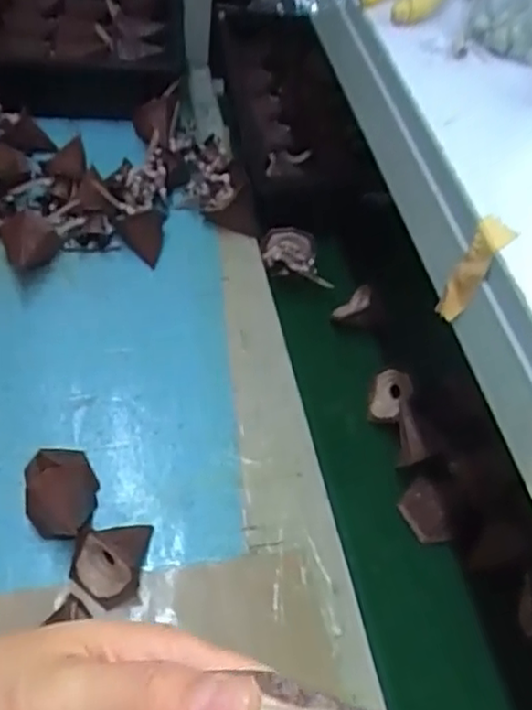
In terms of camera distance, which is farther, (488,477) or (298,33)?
(298,33)

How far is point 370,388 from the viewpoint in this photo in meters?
0.727

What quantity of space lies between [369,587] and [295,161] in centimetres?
56.9

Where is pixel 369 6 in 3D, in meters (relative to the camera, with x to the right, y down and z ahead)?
(0.071, -0.241, 0.471)

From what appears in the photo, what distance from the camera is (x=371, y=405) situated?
2.360 feet

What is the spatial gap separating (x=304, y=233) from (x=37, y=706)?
0.687 metres

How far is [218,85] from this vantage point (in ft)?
3.827

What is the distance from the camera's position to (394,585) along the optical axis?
0.630 meters

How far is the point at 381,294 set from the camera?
30.15 inches

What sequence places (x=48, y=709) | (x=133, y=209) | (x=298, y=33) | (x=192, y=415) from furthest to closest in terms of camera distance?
1. (x=298, y=33)
2. (x=133, y=209)
3. (x=192, y=415)
4. (x=48, y=709)

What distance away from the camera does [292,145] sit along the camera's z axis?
931mm

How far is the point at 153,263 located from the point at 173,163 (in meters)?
0.146

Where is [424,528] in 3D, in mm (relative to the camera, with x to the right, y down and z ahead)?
(151, 165, 643)

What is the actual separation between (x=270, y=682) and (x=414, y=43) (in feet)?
1.305

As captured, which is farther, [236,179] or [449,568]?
[236,179]

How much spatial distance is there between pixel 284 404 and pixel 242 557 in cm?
18.0

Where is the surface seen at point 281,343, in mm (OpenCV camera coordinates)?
(17, -13, 769)

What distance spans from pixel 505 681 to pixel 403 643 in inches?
3.40

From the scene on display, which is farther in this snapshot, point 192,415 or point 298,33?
point 298,33

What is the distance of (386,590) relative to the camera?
2.059 ft

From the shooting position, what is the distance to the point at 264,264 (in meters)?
0.793

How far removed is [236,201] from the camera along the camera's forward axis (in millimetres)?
838

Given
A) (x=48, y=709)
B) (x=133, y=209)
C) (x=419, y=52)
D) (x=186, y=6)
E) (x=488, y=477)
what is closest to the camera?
(x=48, y=709)
